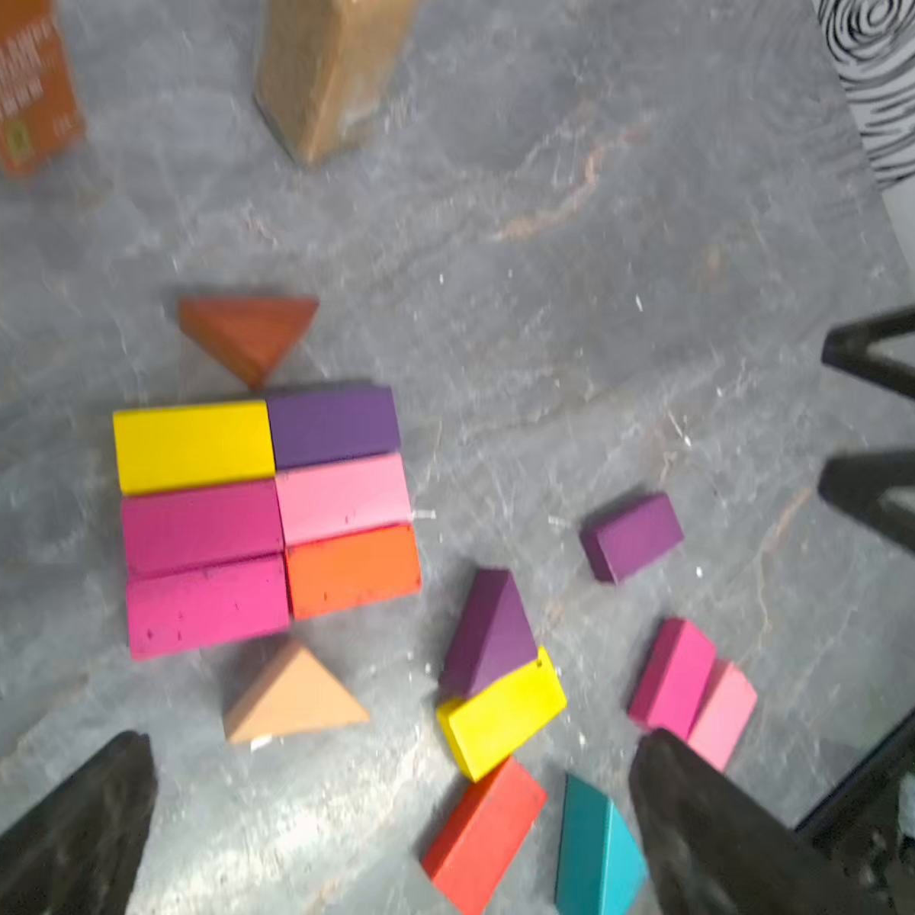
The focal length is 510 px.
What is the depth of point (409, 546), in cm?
23.8
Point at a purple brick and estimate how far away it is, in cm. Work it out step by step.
Pixel: (635, 535)
Edge pixels: (620, 512), (645, 565)
Span in pixels = sqrt((645 - 620)^2 + (565 - 512)^2) = 59 px
Physical span ≈ 3.2 cm
Distance from the camera = focal length * physical span / span in pixels = 510 * 3.2 / 59 = 27.7 cm
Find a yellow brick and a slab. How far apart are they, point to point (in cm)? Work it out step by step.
Yellow brick: at (488, 722), depth ≈ 23.8 cm
Slab: at (345, 497), depth ≈ 23.0 cm
Offset in the image plane ≈ 11.8 cm
Depth offset = 23.8 - 23.0 = 0.8 cm
Straight-line distance = sqrt(offset in the image plane^2 + depth offset^2) = sqrt(11.8^2 + 0.8^2) = 11.8 cm
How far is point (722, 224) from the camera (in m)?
0.38
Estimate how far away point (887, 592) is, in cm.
38.1
